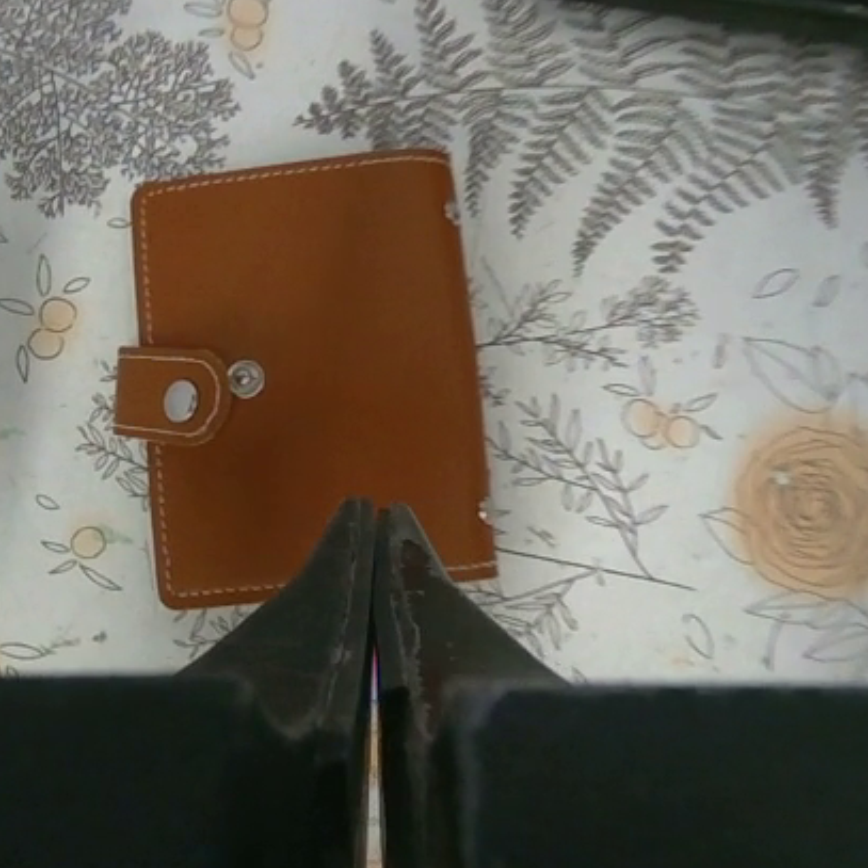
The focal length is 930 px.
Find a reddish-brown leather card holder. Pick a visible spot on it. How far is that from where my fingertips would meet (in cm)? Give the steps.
Where the fingertips would meet: at (377, 525), depth ~ 14.9 cm
Reddish-brown leather card holder: at (301, 378), depth ~ 21.8 cm
Ahead = object depth - fingertip depth = 21.8 - 14.9 = 6.9 cm
Right of the fingertips ~ -1.8 cm
Down from the fingertips ~ -2.6 cm
Distance = sqrt(ahead**2 + right**2 + down**2) = sqrt(6.9**2 + (-1.8)**2 + (-2.6)**2) = 7.6 cm
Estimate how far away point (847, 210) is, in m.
0.237
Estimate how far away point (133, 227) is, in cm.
22.8
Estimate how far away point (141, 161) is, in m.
0.241
